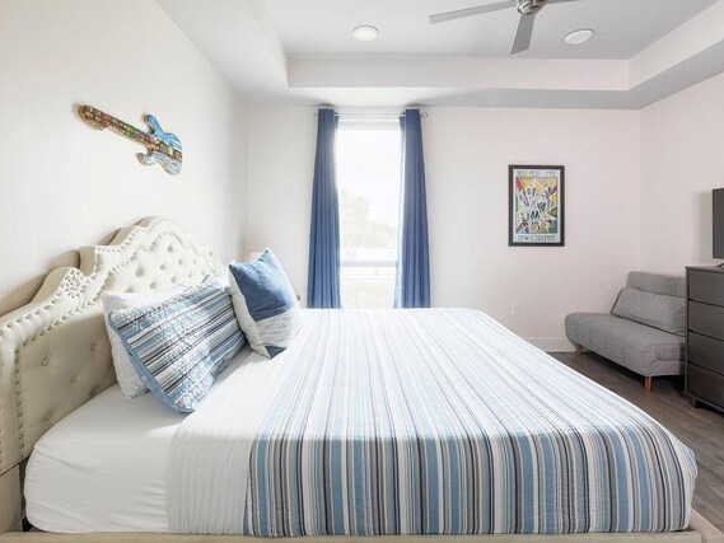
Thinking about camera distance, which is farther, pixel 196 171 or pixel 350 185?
pixel 350 185

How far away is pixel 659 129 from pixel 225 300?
4.15 m

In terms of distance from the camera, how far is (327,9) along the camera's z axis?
2.80 m

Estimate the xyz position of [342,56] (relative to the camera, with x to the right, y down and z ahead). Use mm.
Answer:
(-157, -1807, 3507)

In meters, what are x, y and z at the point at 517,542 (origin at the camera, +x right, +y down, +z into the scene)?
(0.42, 0.73, 1.11)

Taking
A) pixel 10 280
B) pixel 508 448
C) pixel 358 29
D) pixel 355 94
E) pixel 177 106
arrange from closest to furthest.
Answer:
pixel 508 448 < pixel 10 280 < pixel 177 106 < pixel 358 29 < pixel 355 94

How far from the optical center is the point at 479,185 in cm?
409

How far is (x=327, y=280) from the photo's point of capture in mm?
4029

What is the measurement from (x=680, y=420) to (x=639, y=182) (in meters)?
2.49

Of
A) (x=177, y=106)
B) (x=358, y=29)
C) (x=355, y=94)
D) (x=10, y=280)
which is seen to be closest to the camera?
(x=10, y=280)

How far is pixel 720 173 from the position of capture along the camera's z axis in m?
3.17

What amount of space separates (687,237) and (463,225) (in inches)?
75.2

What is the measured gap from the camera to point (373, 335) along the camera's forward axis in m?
2.31

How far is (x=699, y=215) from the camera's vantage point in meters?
3.39

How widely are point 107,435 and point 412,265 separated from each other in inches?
122

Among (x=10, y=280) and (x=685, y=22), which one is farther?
(x=685, y=22)

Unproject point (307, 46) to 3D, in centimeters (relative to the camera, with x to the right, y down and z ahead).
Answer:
(-43, -180, 334)

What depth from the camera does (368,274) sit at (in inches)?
165

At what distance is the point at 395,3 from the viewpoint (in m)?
2.72

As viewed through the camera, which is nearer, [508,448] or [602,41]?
[508,448]

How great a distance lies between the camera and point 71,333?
1.41 meters

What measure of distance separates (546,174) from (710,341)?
2040mm

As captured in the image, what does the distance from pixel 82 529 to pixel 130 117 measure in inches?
67.6
